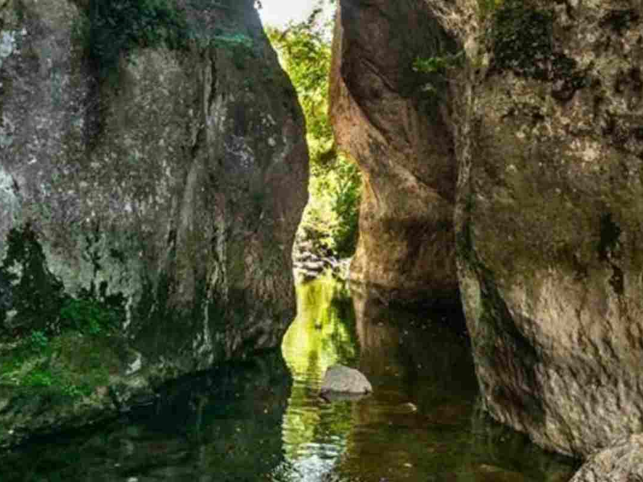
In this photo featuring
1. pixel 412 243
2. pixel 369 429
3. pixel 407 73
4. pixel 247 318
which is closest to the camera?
pixel 369 429

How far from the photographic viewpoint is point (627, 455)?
7856 millimetres

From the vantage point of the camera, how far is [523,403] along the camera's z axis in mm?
10267

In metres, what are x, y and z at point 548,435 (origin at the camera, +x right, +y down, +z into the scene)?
(2.72, 2.34, 9.79)

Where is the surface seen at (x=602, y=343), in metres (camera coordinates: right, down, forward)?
(3.13, 1.13, 9.07)

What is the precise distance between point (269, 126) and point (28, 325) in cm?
715

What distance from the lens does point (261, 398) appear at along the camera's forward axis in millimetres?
12423

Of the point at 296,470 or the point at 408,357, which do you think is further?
the point at 408,357

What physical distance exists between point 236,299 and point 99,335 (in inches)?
167

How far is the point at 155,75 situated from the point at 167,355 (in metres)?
4.33

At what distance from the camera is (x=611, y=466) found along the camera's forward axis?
7.78 metres

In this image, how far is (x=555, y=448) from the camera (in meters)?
9.69

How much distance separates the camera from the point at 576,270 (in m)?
9.35

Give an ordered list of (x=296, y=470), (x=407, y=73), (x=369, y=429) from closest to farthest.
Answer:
(x=296, y=470), (x=369, y=429), (x=407, y=73)

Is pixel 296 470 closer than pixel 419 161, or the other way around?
pixel 296 470

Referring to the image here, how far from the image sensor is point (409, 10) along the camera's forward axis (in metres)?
20.6

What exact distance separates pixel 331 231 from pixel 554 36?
3044 cm

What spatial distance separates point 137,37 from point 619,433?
8.47 m

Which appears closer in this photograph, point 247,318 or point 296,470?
point 296,470

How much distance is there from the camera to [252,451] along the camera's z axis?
31.6 feet

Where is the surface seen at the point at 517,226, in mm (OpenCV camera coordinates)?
(2371, -171, 9834)

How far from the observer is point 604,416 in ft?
29.8

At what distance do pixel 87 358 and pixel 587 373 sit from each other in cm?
628
